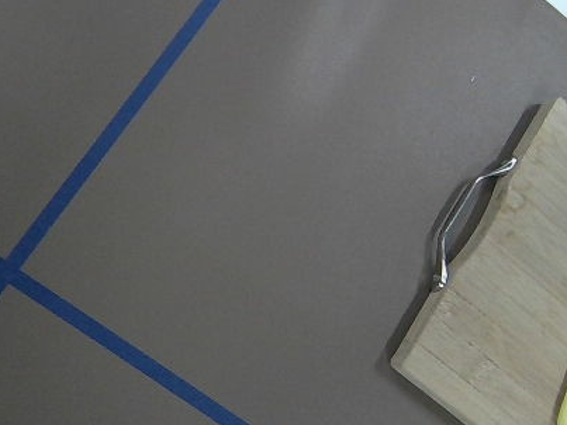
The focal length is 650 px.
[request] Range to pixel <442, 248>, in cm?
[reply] Somewhere near 46.9cm.
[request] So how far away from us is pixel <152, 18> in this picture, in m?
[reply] Roughly 0.416m from the viewpoint.
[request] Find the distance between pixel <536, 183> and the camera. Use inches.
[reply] Around 19.4in.
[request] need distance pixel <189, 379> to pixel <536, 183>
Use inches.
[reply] approx 11.2in
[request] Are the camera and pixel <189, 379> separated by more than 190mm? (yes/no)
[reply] yes
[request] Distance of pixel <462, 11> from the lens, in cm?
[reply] It's 50.3cm away.
